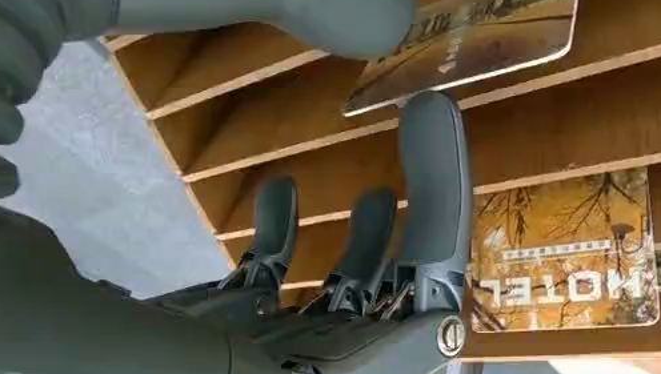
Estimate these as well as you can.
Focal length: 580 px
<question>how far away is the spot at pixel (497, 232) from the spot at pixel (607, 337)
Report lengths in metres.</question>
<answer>around 0.05 m</answer>
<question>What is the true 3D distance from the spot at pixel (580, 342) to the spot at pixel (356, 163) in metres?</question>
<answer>around 0.10 m</answer>
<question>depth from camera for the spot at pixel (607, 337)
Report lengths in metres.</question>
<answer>around 0.16 m</answer>
